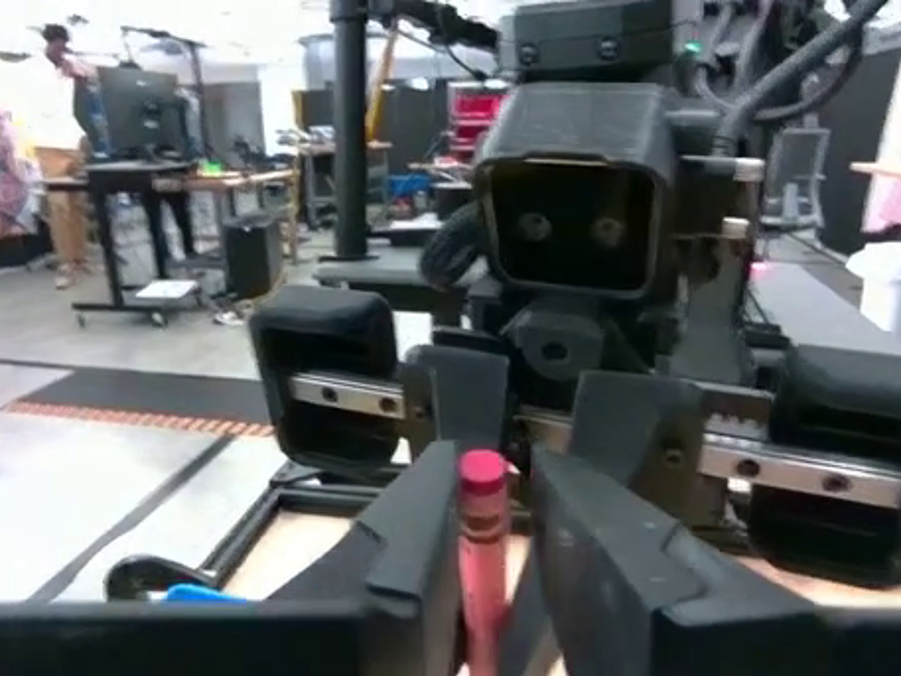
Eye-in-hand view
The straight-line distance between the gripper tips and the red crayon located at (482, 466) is 1 cm.
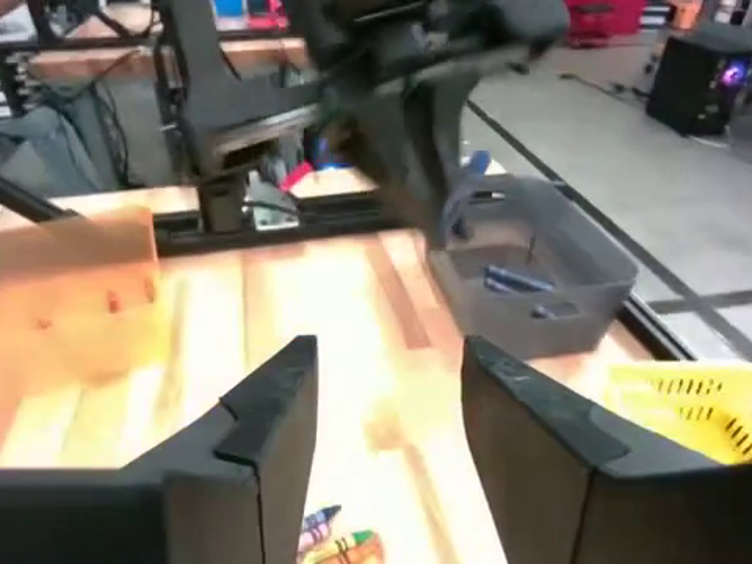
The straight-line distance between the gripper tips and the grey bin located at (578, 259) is 44 cm.
